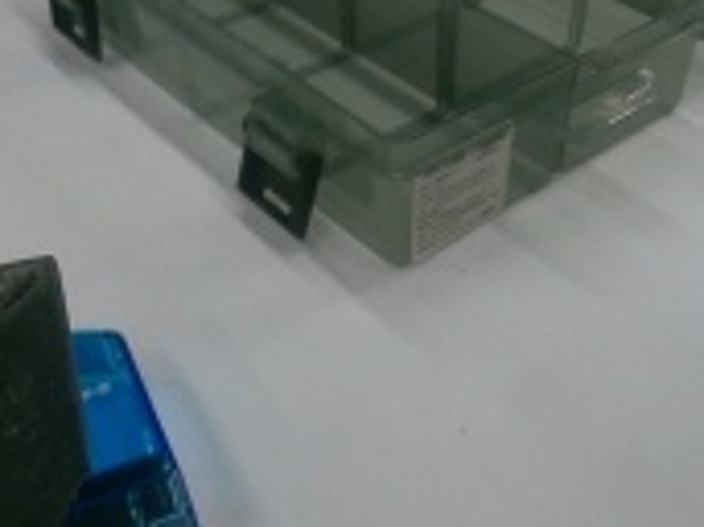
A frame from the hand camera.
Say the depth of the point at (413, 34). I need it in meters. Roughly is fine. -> Approximately 0.29 m.
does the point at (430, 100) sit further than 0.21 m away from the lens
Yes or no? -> Yes.
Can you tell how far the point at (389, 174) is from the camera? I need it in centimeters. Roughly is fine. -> Approximately 21 cm.
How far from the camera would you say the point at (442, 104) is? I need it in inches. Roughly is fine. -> Approximately 11 in.
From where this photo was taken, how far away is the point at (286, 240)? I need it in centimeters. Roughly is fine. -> Approximately 25 cm.
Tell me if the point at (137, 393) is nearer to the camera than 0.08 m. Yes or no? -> No.
